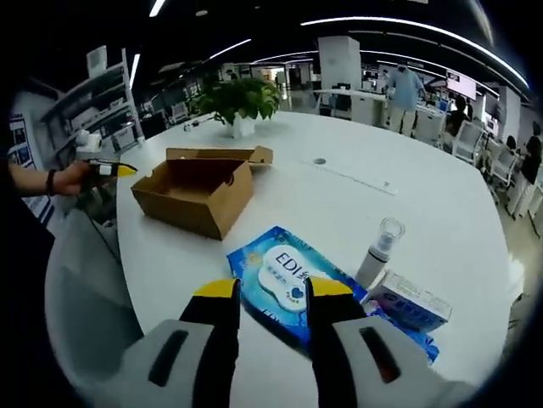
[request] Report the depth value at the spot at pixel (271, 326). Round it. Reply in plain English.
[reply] Looks like 20 centimetres.
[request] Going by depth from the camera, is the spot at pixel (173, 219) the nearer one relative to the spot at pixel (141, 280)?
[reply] no
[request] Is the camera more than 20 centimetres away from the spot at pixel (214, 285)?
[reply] no
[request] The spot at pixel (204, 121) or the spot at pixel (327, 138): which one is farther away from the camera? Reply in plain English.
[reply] The more distant is the spot at pixel (204, 121).
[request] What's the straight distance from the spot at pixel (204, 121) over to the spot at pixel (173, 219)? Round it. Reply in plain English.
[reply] 132 centimetres
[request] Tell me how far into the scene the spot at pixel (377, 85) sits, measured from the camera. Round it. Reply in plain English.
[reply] The camera is 360 centimetres from the spot at pixel (377, 85).
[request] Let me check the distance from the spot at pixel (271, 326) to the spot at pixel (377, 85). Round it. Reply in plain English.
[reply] Roughly 567 centimetres in a straight line.
